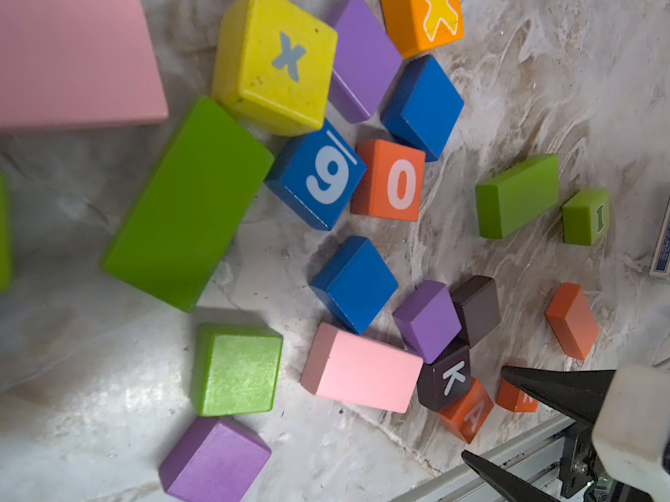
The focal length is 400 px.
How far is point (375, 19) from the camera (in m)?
0.151
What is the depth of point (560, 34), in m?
0.243
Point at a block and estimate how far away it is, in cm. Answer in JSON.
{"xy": [180, 226], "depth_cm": 12.7}
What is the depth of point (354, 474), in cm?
21.8
